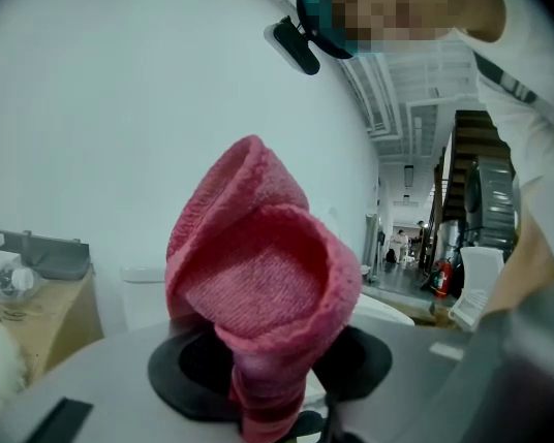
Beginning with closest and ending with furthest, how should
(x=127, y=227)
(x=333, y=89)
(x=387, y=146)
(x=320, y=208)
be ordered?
(x=127, y=227), (x=320, y=208), (x=333, y=89), (x=387, y=146)

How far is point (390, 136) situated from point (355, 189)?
1.461 m

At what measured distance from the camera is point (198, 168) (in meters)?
0.476

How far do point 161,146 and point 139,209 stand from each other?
0.203 meters

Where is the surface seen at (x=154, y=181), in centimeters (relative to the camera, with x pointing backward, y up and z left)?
(-37.6, 12.3, 35.7)

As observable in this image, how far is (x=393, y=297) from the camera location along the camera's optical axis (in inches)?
58.09

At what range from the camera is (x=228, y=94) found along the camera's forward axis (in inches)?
20.42

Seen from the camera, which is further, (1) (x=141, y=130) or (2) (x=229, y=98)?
(2) (x=229, y=98)

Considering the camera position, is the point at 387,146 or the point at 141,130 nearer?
the point at 141,130

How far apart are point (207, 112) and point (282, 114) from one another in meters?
0.431

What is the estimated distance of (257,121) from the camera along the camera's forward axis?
63.8 cm

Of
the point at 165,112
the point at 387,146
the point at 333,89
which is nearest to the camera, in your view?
the point at 165,112

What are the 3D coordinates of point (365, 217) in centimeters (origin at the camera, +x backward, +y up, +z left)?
(-210.4, 6.7, -127.2)

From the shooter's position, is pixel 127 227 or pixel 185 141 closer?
pixel 127 227

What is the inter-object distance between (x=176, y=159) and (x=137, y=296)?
1.326ft

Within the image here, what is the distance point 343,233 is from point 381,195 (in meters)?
2.752

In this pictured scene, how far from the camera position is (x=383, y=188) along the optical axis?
346.2cm

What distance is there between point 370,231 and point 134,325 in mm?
2659

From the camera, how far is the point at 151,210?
1.224ft

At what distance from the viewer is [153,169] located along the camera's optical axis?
0.370 metres

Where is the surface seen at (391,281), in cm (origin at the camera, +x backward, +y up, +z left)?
(-203.6, -90.3, -177.5)

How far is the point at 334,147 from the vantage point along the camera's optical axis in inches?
47.29

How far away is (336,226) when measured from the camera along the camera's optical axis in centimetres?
114.1
